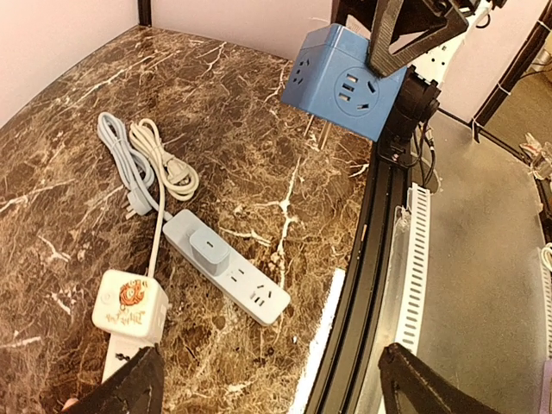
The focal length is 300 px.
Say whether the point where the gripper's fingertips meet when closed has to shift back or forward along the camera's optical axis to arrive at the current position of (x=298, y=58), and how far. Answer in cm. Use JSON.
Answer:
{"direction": "forward", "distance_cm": 9.9}

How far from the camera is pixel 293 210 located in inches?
16.64

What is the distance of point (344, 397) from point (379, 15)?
0.367 m

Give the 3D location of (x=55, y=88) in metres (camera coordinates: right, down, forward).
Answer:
(-0.473, -0.265, 0.501)

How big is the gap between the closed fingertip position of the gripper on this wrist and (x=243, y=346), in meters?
0.243

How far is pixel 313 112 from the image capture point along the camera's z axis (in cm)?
16.7

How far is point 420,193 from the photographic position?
1.584ft

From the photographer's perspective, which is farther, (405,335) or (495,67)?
(495,67)

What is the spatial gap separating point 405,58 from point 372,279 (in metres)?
0.302

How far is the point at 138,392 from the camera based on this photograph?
0.070 m

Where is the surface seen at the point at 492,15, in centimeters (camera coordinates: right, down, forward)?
(51.0, -43.9, 44.0)

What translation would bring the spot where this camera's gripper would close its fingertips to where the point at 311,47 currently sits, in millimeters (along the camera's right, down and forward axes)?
(26, -159, 80)

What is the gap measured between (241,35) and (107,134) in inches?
20.21

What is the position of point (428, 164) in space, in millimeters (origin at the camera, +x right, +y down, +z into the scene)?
(319, -88, 531)

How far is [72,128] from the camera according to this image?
44.4cm

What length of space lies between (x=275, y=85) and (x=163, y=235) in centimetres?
39.5

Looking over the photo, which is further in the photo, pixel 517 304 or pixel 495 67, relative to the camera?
pixel 495 67

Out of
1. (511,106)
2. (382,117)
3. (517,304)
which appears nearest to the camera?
(382,117)

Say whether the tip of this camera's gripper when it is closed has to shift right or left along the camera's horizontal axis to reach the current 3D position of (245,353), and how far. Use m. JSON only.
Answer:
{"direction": "left", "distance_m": 0.029}

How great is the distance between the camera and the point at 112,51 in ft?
1.974

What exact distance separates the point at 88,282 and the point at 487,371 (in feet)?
1.898

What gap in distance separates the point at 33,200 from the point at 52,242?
91 mm

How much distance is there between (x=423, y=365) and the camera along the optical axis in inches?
2.86

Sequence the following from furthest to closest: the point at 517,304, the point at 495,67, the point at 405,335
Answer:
the point at 495,67
the point at 517,304
the point at 405,335

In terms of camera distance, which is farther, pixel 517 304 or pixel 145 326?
pixel 517 304

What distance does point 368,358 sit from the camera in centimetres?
31.9

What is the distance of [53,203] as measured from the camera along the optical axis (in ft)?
1.184
